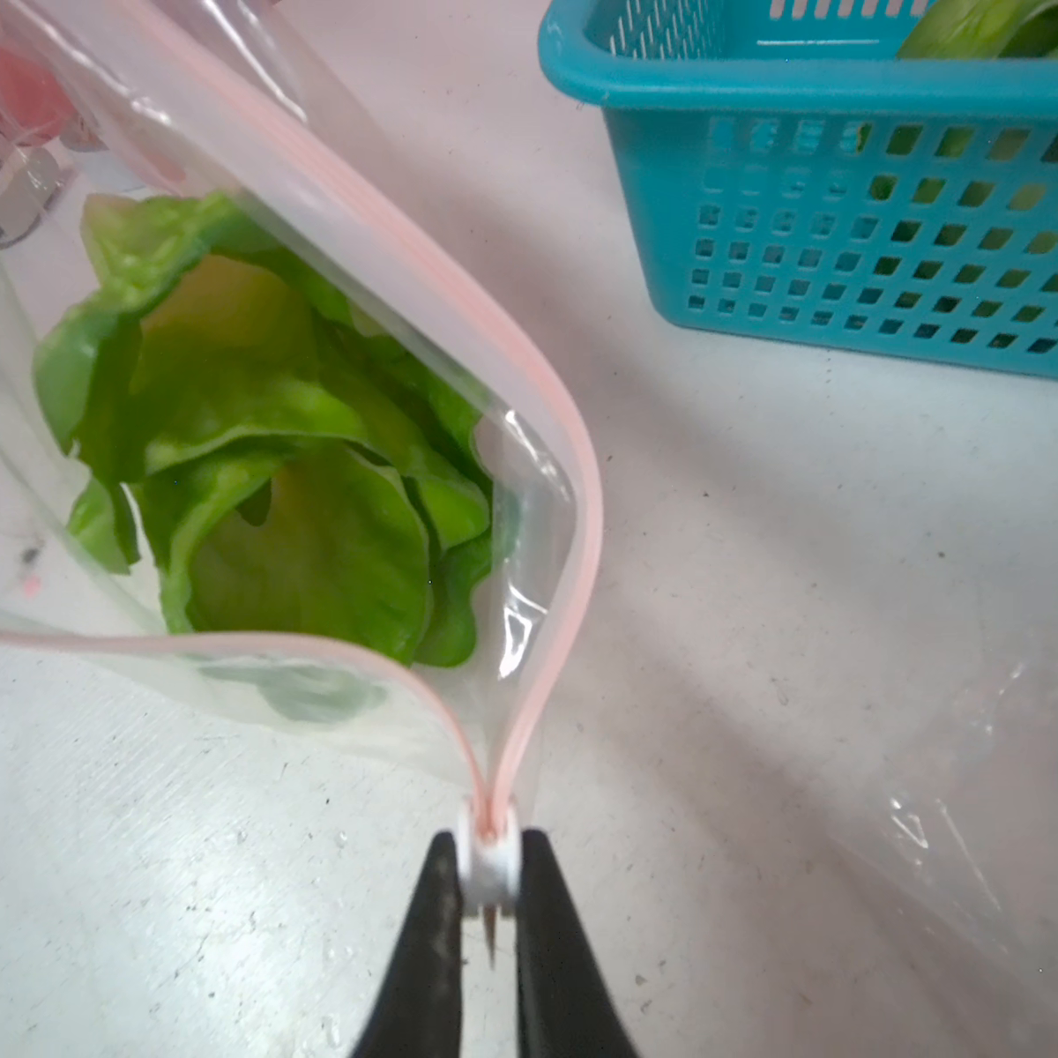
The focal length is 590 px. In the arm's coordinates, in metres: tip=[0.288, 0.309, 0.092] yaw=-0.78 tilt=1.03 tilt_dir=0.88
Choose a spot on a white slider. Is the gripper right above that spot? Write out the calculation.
White slider: pixel (487, 855)
Where the gripper would land: (487, 865)
Offset right in the image ≈ 0.001 m
Offset up in the image ≈ 0.001 m
Image right, in the arm's axes = (cos(yaw), sin(yaw)) = (cos(-0.78), sin(-0.78)) = (0.711, -0.703)
Image up, in the arm's axes = (-sin(yaw), cos(yaw)) = (0.703, 0.711)
Move = offset right · image right + offset up · image up = 0.001 · (0.711, -0.703) + 0.001 · (0.703, 0.711) = (0.001, 0.000) m
Target = tip + move = (0.288, 0.309) + (0.001, 0.000) = (0.289, 0.309) m
Length of the move = √(0.001² + 0.000²) = 0.001 m
Lined up (within 0.02 m)? 0.001 < 0.02, so yes
